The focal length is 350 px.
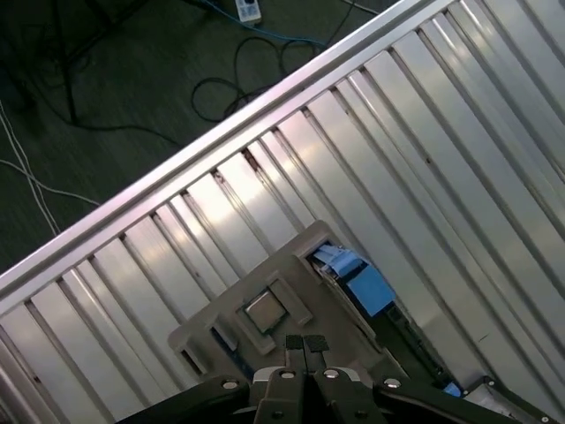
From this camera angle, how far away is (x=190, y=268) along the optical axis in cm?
37.7

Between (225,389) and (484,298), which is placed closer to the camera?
(225,389)

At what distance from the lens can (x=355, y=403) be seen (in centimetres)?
9.8

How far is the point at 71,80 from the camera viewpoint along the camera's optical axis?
1203mm

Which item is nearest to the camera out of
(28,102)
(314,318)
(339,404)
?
(339,404)

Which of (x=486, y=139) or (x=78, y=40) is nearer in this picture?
(x=486, y=139)

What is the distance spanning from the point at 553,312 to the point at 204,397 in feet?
1.428

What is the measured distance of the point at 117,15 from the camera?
119.3 centimetres

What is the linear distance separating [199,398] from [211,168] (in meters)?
0.302

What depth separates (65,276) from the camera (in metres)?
0.368

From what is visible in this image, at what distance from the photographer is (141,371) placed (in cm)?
36.8

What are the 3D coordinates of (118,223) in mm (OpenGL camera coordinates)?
(-173, -7, -373)

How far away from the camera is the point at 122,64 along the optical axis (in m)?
1.211

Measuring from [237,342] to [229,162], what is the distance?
19.0 cm

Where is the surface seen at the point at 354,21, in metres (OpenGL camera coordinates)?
(0.267, 0.701, -1.254)

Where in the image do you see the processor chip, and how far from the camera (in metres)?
(266,310), 0.358 metres

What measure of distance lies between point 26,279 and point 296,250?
0.951ft

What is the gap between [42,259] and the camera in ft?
1.201
